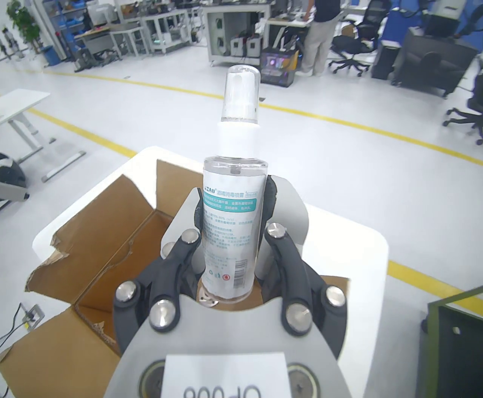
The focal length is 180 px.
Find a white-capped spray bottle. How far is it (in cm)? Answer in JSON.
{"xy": [234, 176], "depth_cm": 10.2}
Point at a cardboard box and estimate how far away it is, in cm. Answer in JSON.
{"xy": [104, 246], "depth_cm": 33.2}
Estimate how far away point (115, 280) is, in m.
0.37
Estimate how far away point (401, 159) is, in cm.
151.2
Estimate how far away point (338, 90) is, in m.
2.47
